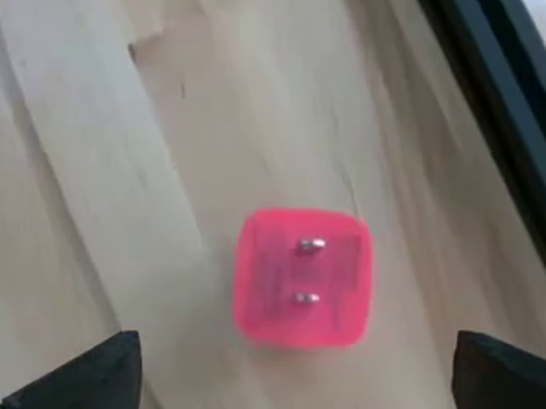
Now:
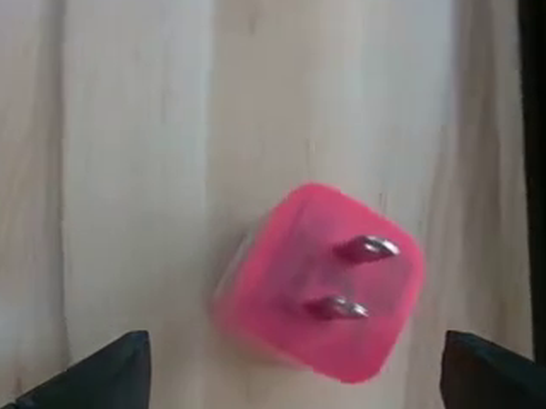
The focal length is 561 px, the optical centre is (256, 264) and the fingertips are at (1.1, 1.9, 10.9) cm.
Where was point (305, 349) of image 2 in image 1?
[301, 334]
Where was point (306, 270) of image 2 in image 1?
[279, 276]
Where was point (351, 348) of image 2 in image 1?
[336, 320]
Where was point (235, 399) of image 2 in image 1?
[290, 386]
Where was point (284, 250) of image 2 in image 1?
[256, 268]
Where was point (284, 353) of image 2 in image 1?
[290, 342]
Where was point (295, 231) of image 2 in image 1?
[257, 252]
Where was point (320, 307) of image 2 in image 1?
[299, 300]
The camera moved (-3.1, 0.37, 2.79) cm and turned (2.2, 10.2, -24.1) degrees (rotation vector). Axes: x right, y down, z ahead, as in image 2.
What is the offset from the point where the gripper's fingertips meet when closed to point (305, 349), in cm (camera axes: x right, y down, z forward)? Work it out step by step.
In image 1: (301, 334)
Lens distortion: small
With the camera's turn undone = (301, 334) rotated by (-2.2, -10.2, 24.1) degrees = (166, 347)
Parallax in x = 166 - 305 = -139 px
Pixels from centre = 166 - 256 = -90 px
Depth = (focal length * move right - pixels from centre * move ahead) / parallax = (561 * (-3.1) - (-90) * 2.79) / (-139) = (-1739.1 - (-251.1)) / (-139) = -1488 / (-139) = 10.7 cm
Right of the camera = (x - centre x) * depth / focal length = (305 - 256) * 10.7 / 561 = 0.9 cm
Down from the camera = (y - centre y) * depth / focal length = (349 - 264) * 10.7 / 561 = 1.6 cm
From the fingertips = (right, down, depth) - fingertips = (0.9, 1.6, 10.7) - (1.1, 1.9, 10.9) = (-0.2, -0.3, -0.2) cm
Is that point where the fingertips would close? yes
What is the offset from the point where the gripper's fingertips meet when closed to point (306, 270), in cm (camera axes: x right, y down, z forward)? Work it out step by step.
In image 1: (279, 276)
Lens distortion: small
With the camera's turn undone = (279, 276) rotated by (-2.2, -10.2, 24.1) degrees = (170, 285)
Parallax in x = 170 - 306 = -136 px
Pixels from centre = 170 - 256 = -86 px
Depth = (focal length * move right - pixels from centre * move ahead) / parallax = (561 * (-3.1) - (-86) * 2.79) / (-136) = (-1739.1 - (-239.94)) / (-136) = -1499.16 / (-136) = 11.0 cm
Right of the camera = (x - centre x) * depth / focal length = (306 - 256) * 11.0 / 561 = 1.0 cm
Down from the camera = (y - centre y) * depth / focal length = (270 - 264) * 11.0 / 561 = 0.1 cm
From the fingertips = (right, down, depth) - fingertips = (1.0, 0.1, 11.0) - (1.1, 1.9, 10.9) = (-0.1, -1.8, 0.1) cm
Is that point where the fingertips would close? maybe
